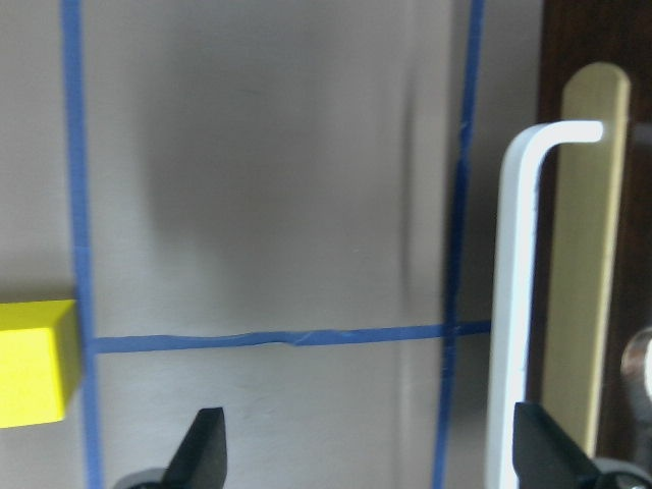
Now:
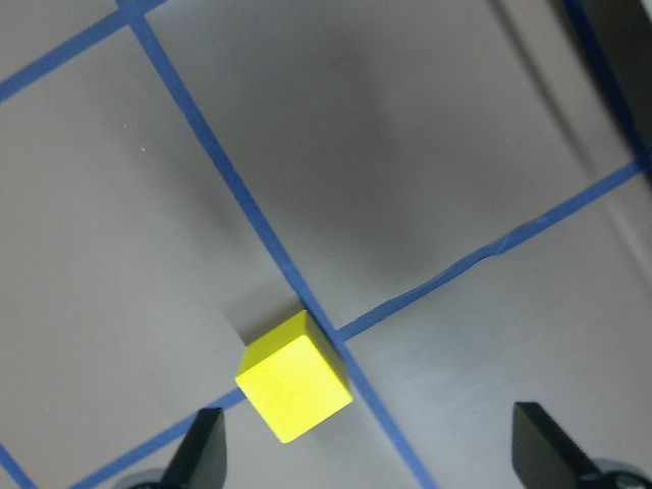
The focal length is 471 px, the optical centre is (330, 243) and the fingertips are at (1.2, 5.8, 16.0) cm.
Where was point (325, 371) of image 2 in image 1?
[50, 376]
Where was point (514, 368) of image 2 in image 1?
[248, 455]
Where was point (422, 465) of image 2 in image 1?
out of view
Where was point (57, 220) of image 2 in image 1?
out of view
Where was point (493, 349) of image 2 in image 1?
[238, 429]
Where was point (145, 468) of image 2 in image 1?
out of view
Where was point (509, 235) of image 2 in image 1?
[312, 334]
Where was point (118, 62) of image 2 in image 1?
out of view
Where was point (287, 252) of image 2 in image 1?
[92, 234]
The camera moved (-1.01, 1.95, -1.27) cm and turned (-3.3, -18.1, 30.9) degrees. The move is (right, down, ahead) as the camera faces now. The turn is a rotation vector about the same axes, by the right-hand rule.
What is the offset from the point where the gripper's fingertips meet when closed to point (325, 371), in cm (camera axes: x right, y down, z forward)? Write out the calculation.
In image 1: (50, 376)
Lens distortion: small
With the camera's turn undone = (50, 376) rotated by (3.3, 18.1, -30.9) degrees = (306, 410)
Disparity in y = 410 - 371 = 39 px
Pixels from centre = 410 - 243 = 167 px
Depth = (focal length * move down - pixels from centre * move ahead) / disparity = (471 * 1.95 - 167 * (-1.27)) / 39 = (918.45 - (-212.09)) / 39 = 1130.54 / 39 = 29.0 cm
Right of the camera = (x - centre x) * depth / focal length = (325 - 330) * 29.0 / 471 = -0.3 cm
Down from the camera = (y - centre y) * depth / focal length = (371 - 243) * 29.0 / 471 = 7.9 cm
From the fingertips = (right, down, depth) - fingertips = (-0.3, 7.9, 29.0) - (1.2, 5.8, 16.0) = (-1.5, 2.1, 13.0) cm
Between the fingers? no
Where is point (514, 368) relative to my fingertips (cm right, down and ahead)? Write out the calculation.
In image 1: (248, 455)
Lens distortion: small
With the camera's turn undone = (248, 455) rotated by (3.3, 18.1, -30.9) degrees = (506, 403)
Disparity in y = 403 - 368 = 35 px
Pixels from centre = 403 - 243 = 160 px
Depth = (focal length * move down - pixels from centre * move ahead) / disparity = (471 * 1.95 - 160 * (-1.27)) / 35 = (918.45 - (-203.2)) / 35 = 1121.65 / 35 = 32.0 cm
Right of the camera = (x - centre x) * depth / focal length = (514 - 330) * 32.0 / 471 = 12.5 cm
Down from the camera = (y - centre y) * depth / focal length = (368 - 243) * 32.0 / 471 = 8.5 cm
From the fingertips = (right, down, depth) - fingertips = (12.5, 8.5, 32.0) - (1.2, 5.8, 16.0) = (11.3, 2.7, 16.0) cm
Between the fingers? no
